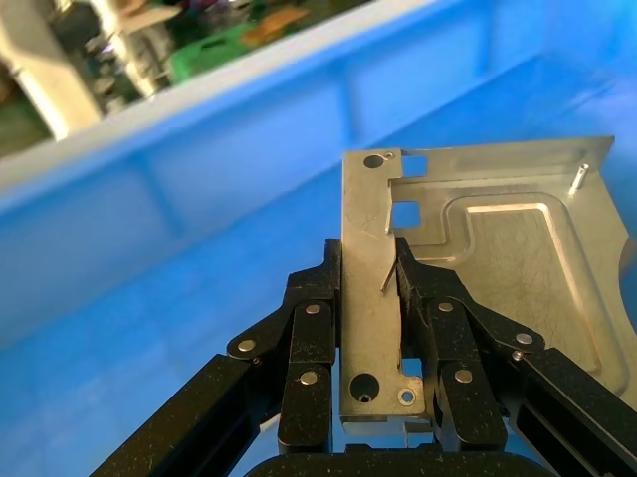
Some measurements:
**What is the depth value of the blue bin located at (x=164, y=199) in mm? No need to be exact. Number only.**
244

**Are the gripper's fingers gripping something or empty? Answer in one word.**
Gripping

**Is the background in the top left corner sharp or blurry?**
Blurry and out of focus.

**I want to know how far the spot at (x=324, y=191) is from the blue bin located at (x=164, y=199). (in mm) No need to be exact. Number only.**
97

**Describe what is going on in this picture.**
A black two-fingered gripper is holding a thin, bent sheet metal part with holes and a raised panel. Behind it are the smooth blue surfaces of a plastic container. Beyond the container's edge, at the top left, is a blurry area with green and other colours.

